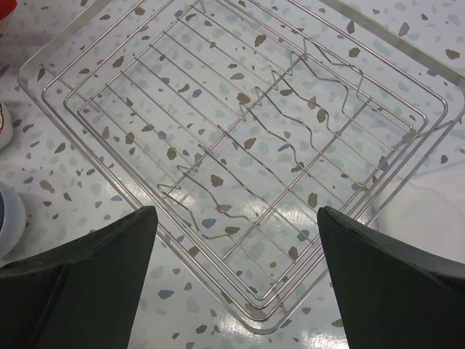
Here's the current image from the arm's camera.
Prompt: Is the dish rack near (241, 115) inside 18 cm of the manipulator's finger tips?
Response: no

